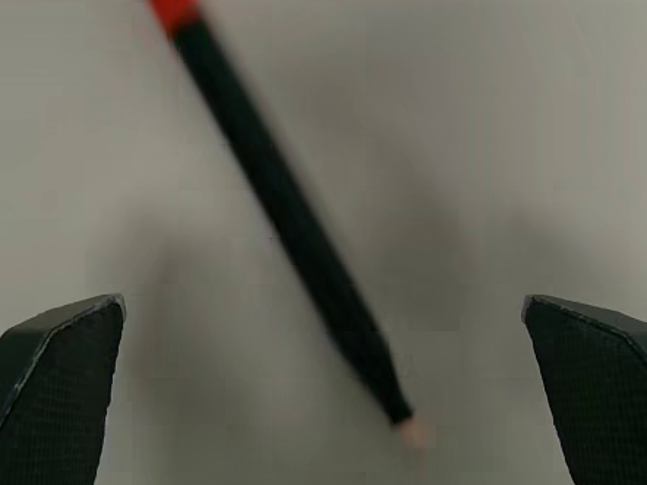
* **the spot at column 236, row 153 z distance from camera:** 13 cm
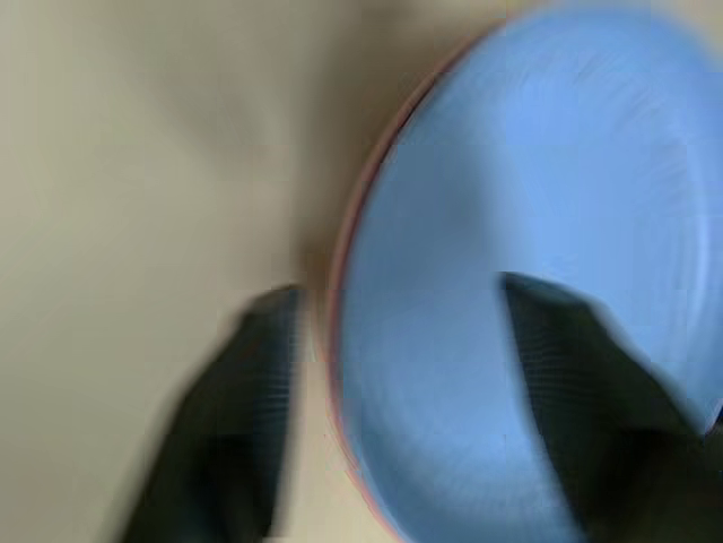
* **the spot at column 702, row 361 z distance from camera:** 20 cm
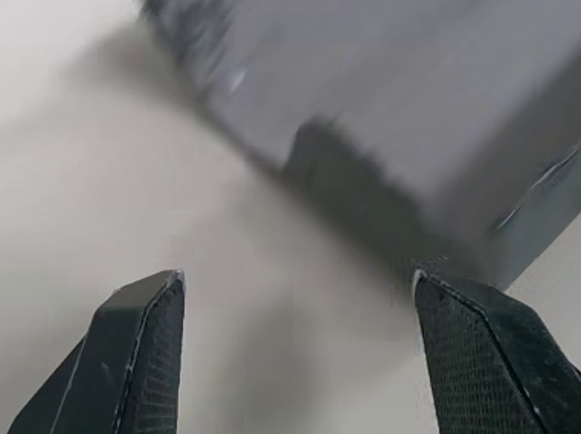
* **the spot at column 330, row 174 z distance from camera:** 14 cm
